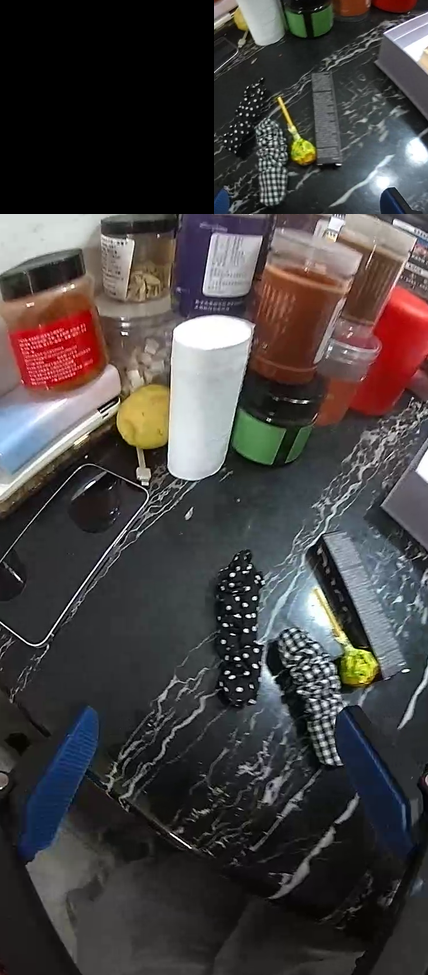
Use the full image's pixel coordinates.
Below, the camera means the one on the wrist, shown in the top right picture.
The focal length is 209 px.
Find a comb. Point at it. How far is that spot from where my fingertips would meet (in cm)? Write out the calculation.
Where the fingertips would meet: at (306, 187), depth ≈ 12.9 cm
Comb: at (326, 119), depth ≈ 22.6 cm
Ahead = object depth - fingertip depth = 22.6 - 12.9 = 9.7 cm
Right of the fingertips ≈ 2.2 cm
Down from the fingertips ≈ -4.8 cm
Total distance = √(ahead² + right² + down²) = √(9.7² + 2.2² + (-4.8)²) = 11.0 cm
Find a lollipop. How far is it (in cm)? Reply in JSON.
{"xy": [302, 151], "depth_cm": 21.1}
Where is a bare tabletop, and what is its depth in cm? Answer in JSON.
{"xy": [376, 187], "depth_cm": 20.8}
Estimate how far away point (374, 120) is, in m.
0.24
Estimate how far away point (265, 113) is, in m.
0.26
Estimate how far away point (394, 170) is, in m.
0.21
